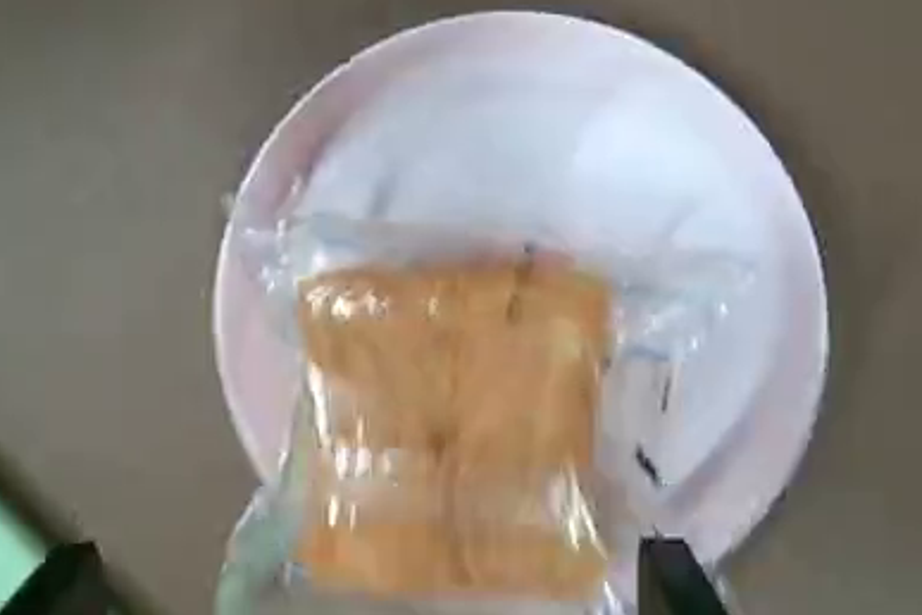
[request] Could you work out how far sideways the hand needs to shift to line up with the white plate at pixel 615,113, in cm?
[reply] right: 6.6
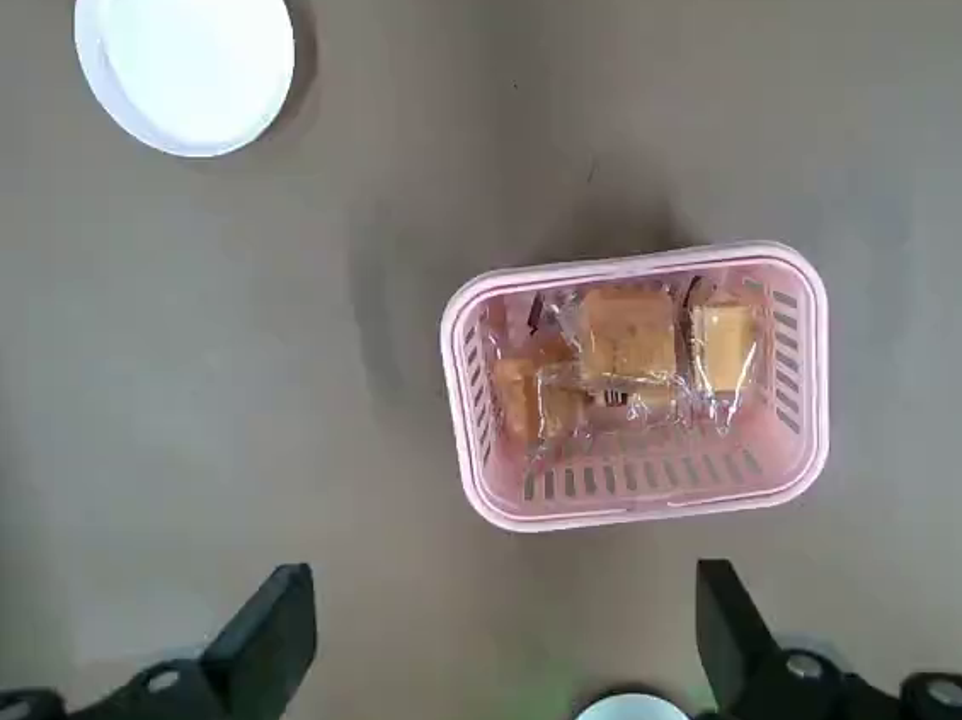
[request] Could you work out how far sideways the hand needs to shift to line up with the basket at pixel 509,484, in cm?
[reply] left: 2.3
